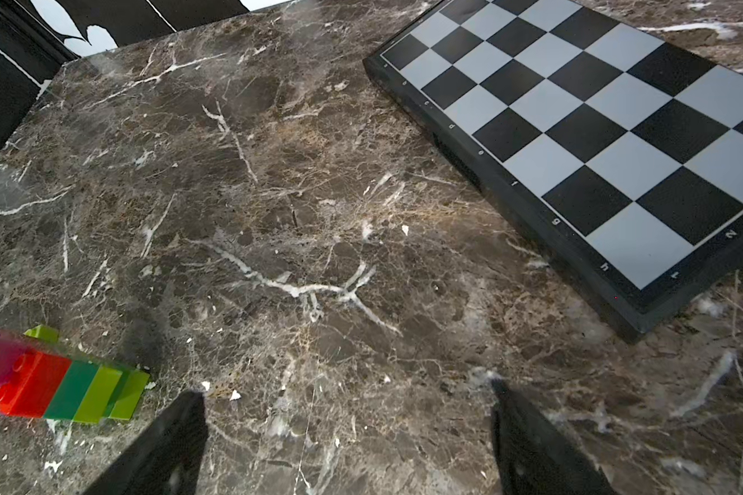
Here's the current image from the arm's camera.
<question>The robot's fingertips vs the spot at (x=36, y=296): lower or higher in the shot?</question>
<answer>Lower.</answer>
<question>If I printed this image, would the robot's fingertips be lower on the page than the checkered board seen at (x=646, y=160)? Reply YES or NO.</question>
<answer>YES.</answer>
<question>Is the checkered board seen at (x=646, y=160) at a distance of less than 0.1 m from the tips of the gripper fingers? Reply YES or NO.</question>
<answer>NO.</answer>
